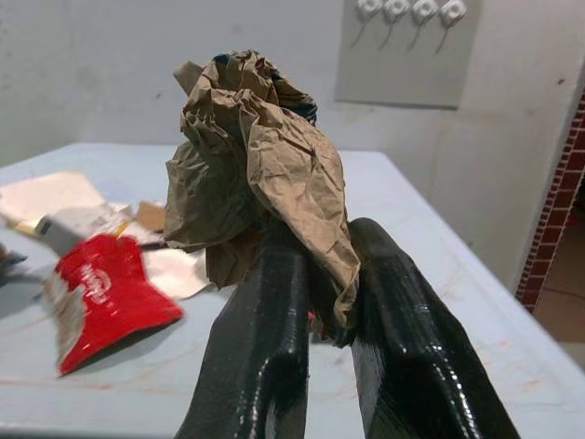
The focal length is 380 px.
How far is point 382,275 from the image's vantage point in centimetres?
6.9

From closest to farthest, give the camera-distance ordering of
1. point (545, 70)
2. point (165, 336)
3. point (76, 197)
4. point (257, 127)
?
point (257, 127) < point (165, 336) < point (76, 197) < point (545, 70)

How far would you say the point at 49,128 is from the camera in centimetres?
94.1

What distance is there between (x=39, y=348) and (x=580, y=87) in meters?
1.147

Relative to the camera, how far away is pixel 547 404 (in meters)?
0.255

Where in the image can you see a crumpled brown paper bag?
[248, 153]

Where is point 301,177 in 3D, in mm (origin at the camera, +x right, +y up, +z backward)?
(2, 11, -94)

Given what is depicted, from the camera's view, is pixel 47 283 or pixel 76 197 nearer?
pixel 47 283

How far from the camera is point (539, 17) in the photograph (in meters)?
0.847

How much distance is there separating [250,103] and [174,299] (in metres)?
0.271

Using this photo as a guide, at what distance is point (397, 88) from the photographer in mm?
899

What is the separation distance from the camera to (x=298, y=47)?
34.36 inches

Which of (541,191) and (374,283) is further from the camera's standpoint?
(541,191)

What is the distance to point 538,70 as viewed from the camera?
885 mm

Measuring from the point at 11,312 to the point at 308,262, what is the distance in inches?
13.65

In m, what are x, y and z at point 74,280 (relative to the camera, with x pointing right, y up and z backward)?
(-0.179, -0.050, -0.307)

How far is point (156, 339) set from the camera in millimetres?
295

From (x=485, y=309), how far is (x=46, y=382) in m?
0.364
